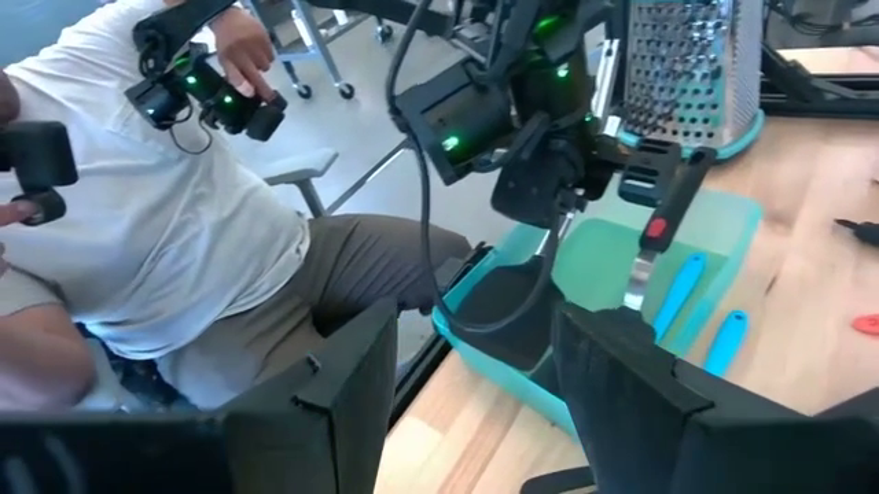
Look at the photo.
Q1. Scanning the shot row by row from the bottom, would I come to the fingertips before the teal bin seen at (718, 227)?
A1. Yes.

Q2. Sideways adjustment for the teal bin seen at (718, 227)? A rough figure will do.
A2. About 26 cm to the right, I think.

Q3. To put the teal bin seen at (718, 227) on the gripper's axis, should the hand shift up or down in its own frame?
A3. You'd move down.

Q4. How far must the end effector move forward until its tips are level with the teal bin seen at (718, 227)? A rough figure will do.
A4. About 30 cm, forward only.

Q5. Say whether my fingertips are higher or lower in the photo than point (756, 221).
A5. In the photo, the fingertips appear lower than point (756, 221).

